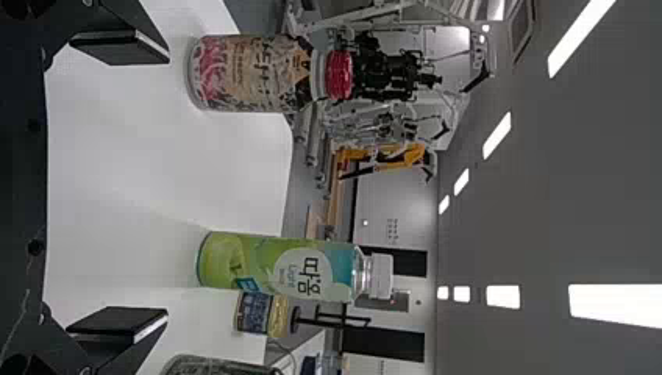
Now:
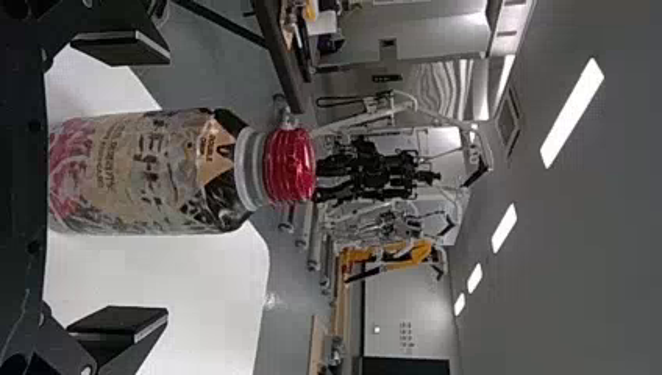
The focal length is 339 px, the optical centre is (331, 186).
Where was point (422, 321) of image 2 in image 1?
[409, 217]
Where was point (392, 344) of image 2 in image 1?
[379, 236]
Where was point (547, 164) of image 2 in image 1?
[551, 74]
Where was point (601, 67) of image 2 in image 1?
out of view
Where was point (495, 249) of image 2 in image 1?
[485, 155]
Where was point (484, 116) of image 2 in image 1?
[498, 17]
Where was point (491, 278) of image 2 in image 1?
[477, 183]
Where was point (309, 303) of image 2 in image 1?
[305, 195]
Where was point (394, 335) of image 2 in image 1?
[381, 228]
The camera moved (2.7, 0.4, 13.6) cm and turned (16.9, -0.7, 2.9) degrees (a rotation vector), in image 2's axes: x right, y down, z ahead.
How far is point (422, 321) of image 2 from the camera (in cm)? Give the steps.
In image 1: (409, 217)
Lens distortion: small
With the camera's turn undone = (409, 217) rotated by (-16.9, 0.7, -2.9) degrees = (424, 319)
Parallax in x = 424 - 422 = 2 px, too small to triangulate
Depth ≈ 910.7 cm
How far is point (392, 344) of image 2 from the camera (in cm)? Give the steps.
In image 1: (379, 236)
Lens distortion: small
With the camera's turn undone = (379, 236) rotated by (-16.9, 0.7, -2.9) degrees = (393, 343)
Parallax in x = 393 - 392 = 1 px, too small to triangulate
Depth ≈ 891.8 cm
